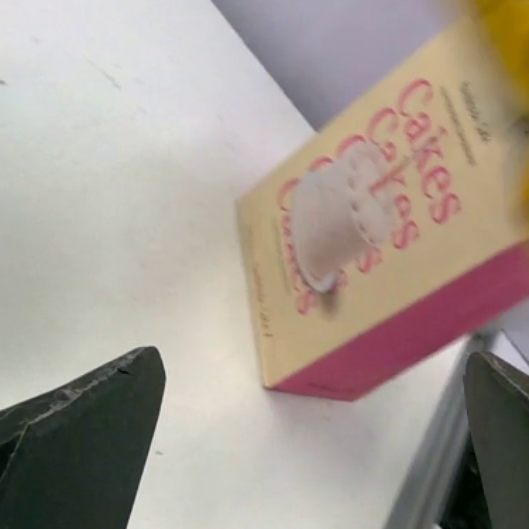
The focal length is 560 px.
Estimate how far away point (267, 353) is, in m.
0.470
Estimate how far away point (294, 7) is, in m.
0.756
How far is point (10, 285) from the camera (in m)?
0.355
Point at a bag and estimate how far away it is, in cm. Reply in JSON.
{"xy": [351, 305], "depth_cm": 41.2}
